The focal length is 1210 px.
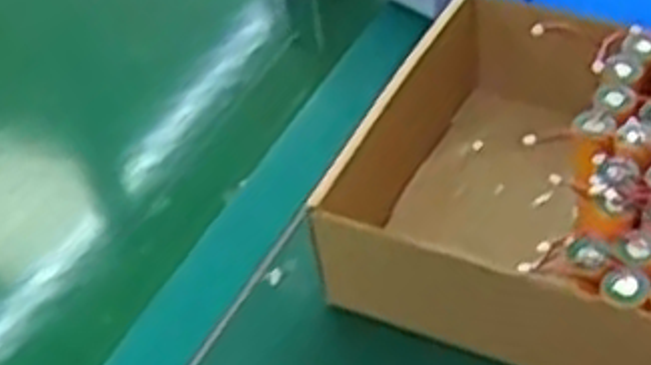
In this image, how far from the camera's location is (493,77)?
68.2 centimetres

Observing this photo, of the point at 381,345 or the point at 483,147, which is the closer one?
the point at 381,345

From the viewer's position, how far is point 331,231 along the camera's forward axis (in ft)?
1.883

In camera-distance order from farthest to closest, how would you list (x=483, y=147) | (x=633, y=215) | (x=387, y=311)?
(x=483, y=147) → (x=387, y=311) → (x=633, y=215)

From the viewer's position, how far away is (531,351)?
0.555 m

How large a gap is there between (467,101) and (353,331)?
0.569ft

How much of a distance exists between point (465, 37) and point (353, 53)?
13.1cm

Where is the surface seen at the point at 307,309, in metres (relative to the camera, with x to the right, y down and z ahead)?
(-0.009, 0.065, 0.622)

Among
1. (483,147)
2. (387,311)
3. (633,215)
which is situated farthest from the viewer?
(483,147)

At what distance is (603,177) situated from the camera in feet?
1.832

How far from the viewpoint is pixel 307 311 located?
24.46 inches

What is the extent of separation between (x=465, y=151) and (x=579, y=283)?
180 millimetres

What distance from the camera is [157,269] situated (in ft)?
2.203

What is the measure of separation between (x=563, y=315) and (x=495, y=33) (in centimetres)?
22.0

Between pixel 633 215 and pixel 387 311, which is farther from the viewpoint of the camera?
pixel 387 311

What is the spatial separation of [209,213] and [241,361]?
12.1cm

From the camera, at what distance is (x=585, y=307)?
0.513 meters

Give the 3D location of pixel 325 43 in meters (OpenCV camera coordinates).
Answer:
(0.000, -0.102, 0.888)

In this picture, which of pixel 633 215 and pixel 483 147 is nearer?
pixel 633 215

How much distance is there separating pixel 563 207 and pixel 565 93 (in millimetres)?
61

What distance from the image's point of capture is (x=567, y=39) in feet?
1.996

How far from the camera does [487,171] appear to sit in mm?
670

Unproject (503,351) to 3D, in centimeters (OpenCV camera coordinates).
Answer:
(8.4, 8.0, 56.5)
